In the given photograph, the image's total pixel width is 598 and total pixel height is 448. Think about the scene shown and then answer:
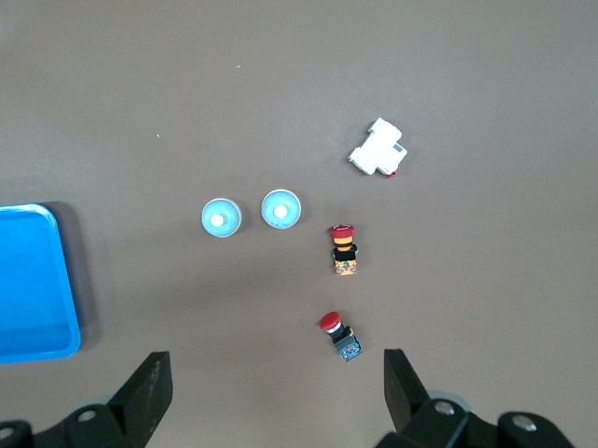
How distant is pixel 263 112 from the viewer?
56.8 cm

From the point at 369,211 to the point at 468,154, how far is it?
180 mm

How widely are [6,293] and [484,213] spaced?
0.819 meters

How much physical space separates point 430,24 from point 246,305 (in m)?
0.533

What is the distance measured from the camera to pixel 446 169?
0.576m

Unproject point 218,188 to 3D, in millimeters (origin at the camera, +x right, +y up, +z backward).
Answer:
(-135, 61, -587)

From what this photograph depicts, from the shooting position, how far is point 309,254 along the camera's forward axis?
60.2 centimetres

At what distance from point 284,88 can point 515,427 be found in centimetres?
54.5

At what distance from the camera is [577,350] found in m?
0.620

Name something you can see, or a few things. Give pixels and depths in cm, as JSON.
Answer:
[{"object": "worktop", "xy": [448, 75], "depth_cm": 55.4}, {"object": "breaker", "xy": [377, 148], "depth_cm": 54.1}]

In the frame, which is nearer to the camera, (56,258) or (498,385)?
(56,258)

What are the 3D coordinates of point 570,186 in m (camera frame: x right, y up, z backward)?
(0.434, 0.063, -0.577)

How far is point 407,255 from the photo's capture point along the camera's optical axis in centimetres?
59.9

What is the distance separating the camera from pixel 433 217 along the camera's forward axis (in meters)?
0.589

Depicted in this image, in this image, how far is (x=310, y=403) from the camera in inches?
25.32

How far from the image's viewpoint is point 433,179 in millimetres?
579

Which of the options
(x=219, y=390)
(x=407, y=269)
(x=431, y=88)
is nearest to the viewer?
(x=431, y=88)

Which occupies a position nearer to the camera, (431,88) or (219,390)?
(431,88)
